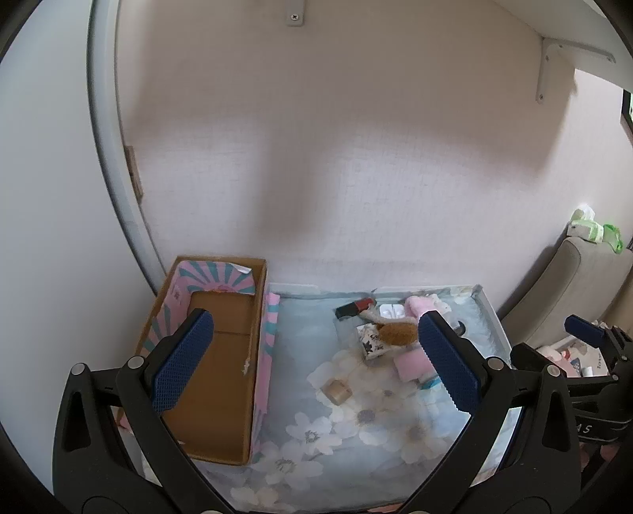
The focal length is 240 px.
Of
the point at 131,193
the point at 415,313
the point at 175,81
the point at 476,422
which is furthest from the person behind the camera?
the point at 415,313

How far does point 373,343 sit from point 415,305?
4.54 inches

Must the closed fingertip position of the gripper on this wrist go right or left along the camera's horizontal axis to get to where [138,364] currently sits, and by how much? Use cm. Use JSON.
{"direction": "left", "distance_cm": 6.1}

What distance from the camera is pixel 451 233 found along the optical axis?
0.415 m

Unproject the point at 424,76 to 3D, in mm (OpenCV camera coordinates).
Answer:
(143, -234, 232)

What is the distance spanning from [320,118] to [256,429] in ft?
1.354

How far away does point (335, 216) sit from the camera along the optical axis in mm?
377

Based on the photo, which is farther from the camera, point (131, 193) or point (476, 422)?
point (131, 193)

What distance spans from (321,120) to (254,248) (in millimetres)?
233

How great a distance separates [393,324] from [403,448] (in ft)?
0.733

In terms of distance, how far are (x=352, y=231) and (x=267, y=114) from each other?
0.224m

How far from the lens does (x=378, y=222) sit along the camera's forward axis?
1.275ft

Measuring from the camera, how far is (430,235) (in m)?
0.415

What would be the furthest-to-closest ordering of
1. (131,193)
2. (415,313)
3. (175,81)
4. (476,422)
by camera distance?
1. (415,313)
2. (131,193)
3. (175,81)
4. (476,422)

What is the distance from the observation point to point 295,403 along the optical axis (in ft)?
1.000

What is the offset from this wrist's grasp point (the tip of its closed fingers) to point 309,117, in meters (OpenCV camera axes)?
(-0.007, -0.211, 0.144)

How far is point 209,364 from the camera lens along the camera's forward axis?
0.348m

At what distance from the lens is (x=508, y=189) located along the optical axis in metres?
0.351

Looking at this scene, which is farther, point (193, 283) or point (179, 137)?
point (193, 283)

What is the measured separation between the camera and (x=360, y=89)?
0.814ft

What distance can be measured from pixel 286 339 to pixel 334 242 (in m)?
0.181

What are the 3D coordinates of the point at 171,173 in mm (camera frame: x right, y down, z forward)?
(-218, -126, 312)

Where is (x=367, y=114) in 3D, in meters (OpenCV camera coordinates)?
(0.067, -0.182, 0.271)

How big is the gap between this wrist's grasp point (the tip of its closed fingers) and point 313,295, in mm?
336

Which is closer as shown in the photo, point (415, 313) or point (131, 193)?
point (131, 193)

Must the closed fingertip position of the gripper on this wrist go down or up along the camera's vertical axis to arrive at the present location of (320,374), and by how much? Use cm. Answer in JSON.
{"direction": "down", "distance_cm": 14.7}

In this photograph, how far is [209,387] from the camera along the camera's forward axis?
0.319 m
